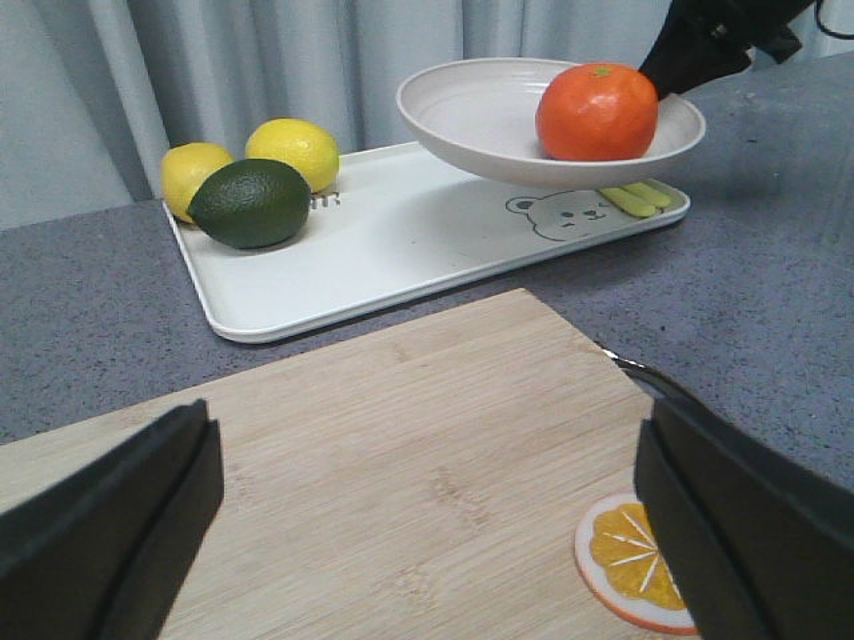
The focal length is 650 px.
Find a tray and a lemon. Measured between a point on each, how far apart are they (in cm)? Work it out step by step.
Tray: at (410, 227), depth: about 51.8 cm
Lemon: at (298, 143), depth: about 54.3 cm
Offset across the image: about 11.8 cm
Depth offset = 54.3 - 51.8 = 2.5 cm
Straight-line distance = sqrt(offset across the image^2 + depth offset^2) = sqrt(11.8^2 + 2.5^2) = 12.1 cm
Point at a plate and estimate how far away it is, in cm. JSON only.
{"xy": [470, 110], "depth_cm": 49.7}
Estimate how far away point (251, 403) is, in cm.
32.4
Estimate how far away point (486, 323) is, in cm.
37.8
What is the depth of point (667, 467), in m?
0.097
